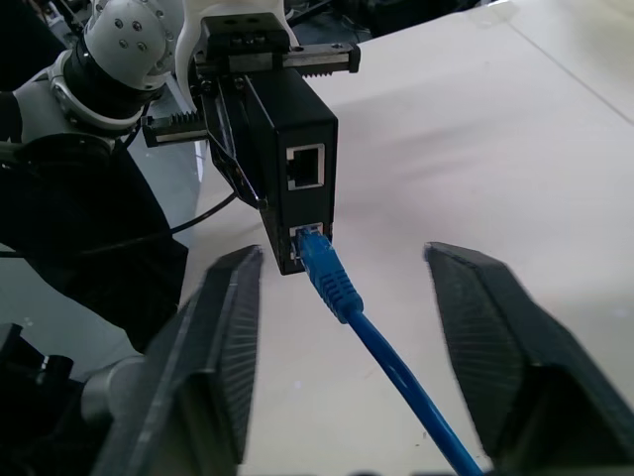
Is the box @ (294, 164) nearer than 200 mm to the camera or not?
yes
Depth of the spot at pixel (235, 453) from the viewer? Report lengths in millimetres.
70 mm
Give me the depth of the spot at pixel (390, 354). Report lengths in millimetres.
92 mm
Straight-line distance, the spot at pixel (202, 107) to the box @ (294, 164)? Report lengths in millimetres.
70 mm
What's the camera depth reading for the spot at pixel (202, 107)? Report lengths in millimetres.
167 mm
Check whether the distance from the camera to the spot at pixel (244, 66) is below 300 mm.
yes
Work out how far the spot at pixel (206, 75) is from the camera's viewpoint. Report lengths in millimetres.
154 mm
